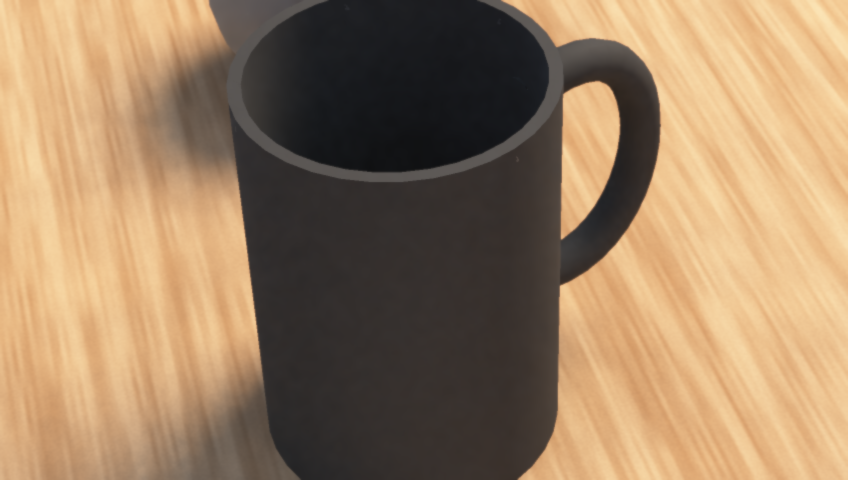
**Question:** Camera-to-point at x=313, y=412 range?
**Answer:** Approx. 43.0 cm.

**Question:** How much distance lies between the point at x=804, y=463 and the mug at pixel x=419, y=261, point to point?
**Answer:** Approx. 11.8 cm.

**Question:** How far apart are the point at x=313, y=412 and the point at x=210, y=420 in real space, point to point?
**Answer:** Approx. 4.6 cm.

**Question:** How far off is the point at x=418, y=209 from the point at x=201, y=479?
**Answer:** Approx. 10.7 cm.

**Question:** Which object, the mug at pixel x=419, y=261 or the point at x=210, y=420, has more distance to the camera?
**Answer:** The point at x=210, y=420.

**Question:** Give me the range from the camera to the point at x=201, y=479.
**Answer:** Approx. 45.3 cm.

